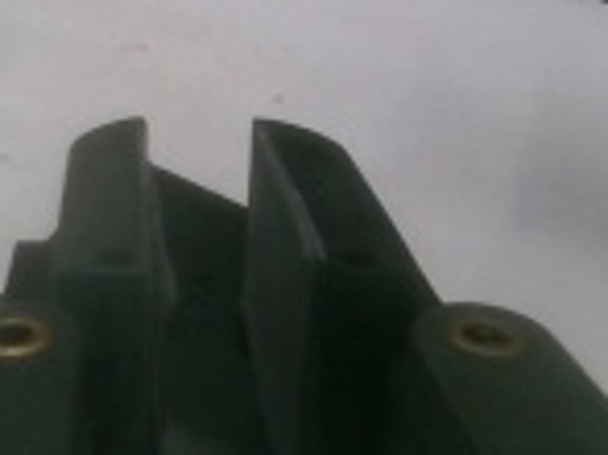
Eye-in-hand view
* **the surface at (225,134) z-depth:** 0.286 m
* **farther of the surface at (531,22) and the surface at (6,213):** the surface at (531,22)
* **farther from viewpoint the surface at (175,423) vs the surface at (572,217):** the surface at (572,217)
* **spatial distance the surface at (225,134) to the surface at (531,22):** 0.201 m
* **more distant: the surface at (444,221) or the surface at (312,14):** the surface at (312,14)
